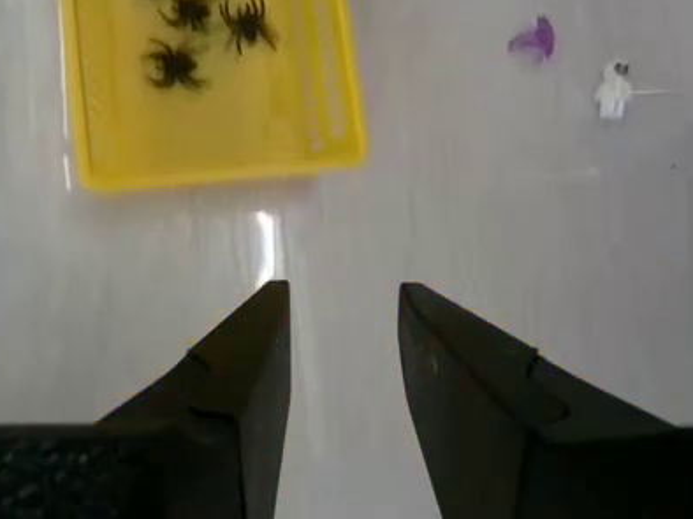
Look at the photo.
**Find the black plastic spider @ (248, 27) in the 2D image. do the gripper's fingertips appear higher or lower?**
The gripper's fingertips are lower in the 2D image.

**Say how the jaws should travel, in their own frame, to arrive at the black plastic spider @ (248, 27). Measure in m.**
Relative to the jaws and in their own frame, the black plastic spider @ (248, 27) is 0.034 m left, 0.044 m up and 0.200 m forward.

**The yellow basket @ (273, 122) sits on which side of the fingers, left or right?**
The lateral correction needed for the yellow basket @ (273, 122) is to the left.

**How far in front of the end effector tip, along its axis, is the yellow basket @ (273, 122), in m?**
In the pointing direction, the distance still to close between the jaws and the yellow basket @ (273, 122) is 0.181 m.

